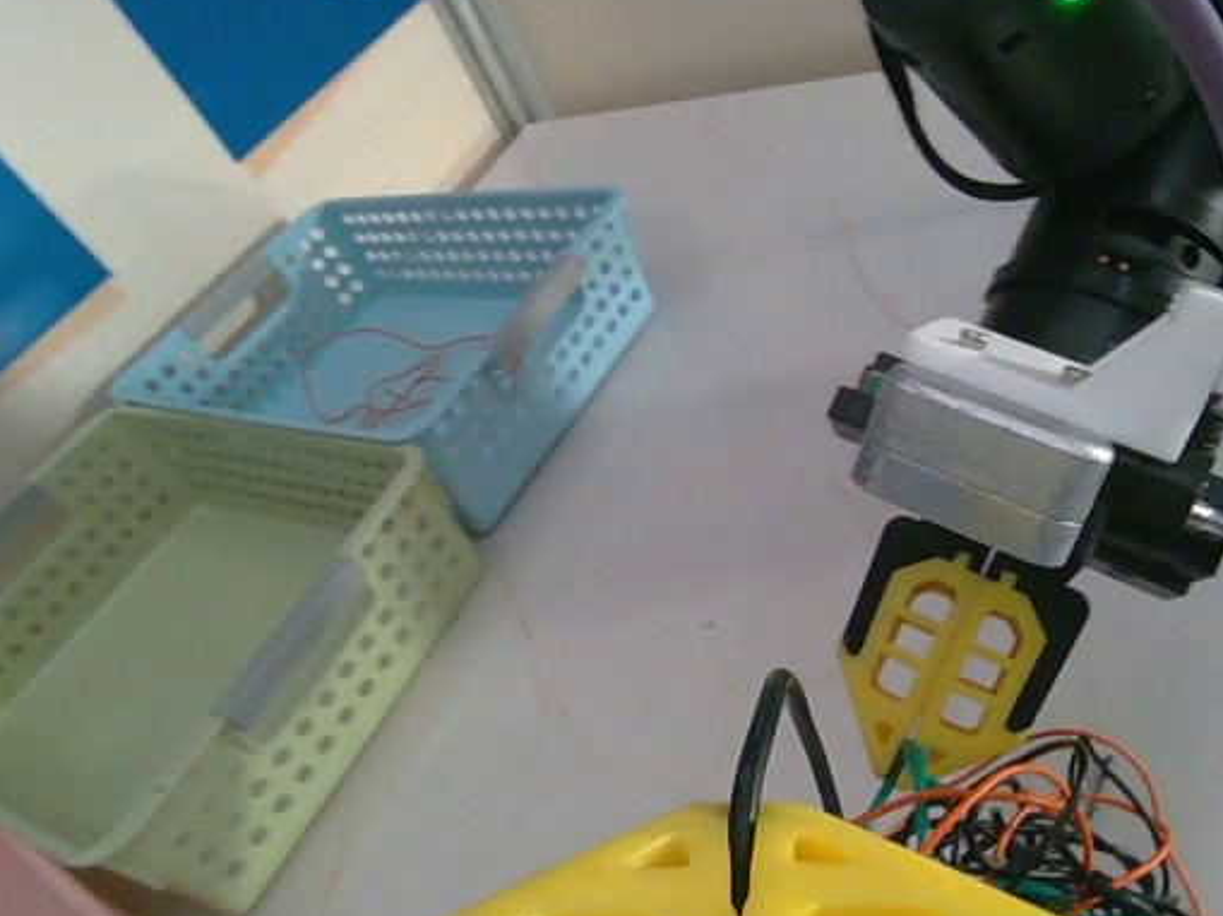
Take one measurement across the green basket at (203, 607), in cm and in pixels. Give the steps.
True size ~ 21.6 cm
Opposite edges: (29, 840), (307, 436)
Size in the image = sqrt((307 - 29)**2 + (840 - 436)**2) = 490 px
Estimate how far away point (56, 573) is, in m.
0.55
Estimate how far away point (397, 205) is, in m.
0.65
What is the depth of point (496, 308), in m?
0.66
